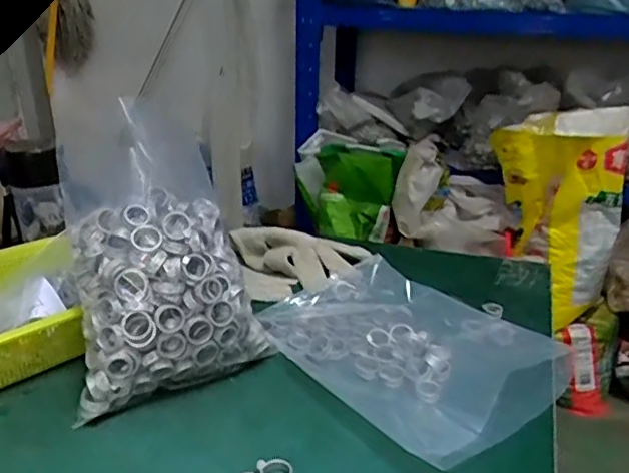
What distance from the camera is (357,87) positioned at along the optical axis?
8.208ft

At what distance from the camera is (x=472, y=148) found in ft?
6.61

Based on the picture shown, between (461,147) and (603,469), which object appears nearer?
(603,469)

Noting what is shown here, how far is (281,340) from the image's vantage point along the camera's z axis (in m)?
0.62

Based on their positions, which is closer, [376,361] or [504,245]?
[376,361]

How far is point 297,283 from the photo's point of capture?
0.77 m

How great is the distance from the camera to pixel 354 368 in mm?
598

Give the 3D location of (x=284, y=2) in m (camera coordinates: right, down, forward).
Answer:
(-0.110, -0.868, 2.178)

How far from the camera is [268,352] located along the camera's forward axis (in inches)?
23.94

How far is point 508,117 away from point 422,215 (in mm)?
615

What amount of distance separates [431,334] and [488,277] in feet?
0.71

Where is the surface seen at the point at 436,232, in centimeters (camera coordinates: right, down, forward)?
(34.3, -1.0, 165.1)

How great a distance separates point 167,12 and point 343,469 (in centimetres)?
185.4

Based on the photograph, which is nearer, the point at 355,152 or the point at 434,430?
the point at 434,430

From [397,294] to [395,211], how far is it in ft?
3.40

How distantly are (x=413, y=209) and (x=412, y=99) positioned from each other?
2.222 feet

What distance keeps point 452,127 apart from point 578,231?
68.0cm

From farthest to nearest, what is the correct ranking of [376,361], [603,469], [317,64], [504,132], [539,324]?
[317,64]
[504,132]
[603,469]
[539,324]
[376,361]

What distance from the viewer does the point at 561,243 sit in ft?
5.30

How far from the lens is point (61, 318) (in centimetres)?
57.9

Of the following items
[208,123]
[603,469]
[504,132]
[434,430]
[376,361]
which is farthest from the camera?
[504,132]

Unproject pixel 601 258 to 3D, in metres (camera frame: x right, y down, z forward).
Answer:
(0.761, 0.057, 1.556)

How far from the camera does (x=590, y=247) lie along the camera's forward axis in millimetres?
1601
